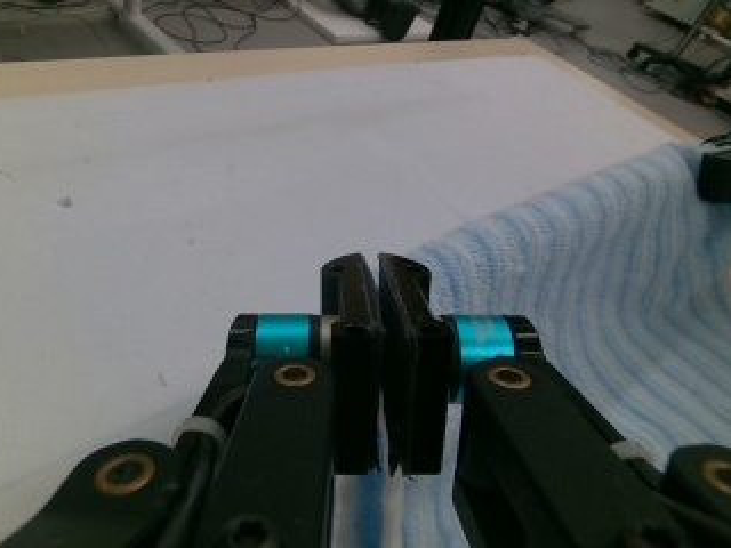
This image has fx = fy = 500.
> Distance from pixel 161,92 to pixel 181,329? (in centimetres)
18.4
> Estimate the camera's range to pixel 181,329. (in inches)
7.3
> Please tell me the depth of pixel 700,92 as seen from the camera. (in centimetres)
298.3
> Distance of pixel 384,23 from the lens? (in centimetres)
221.7
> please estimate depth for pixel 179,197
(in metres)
0.236
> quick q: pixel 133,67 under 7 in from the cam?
no
